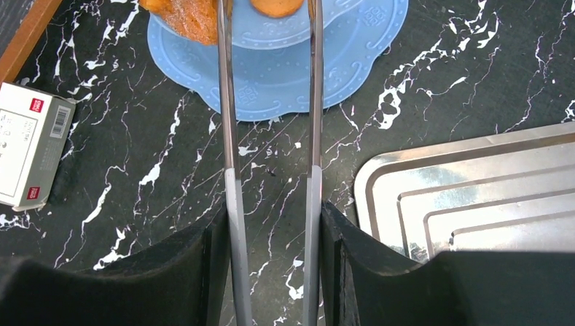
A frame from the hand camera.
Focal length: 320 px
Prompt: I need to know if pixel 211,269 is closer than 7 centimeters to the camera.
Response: nope

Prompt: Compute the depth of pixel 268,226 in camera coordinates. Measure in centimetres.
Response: 31.7

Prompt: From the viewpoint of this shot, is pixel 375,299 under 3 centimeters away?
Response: nope

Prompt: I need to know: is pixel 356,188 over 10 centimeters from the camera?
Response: yep

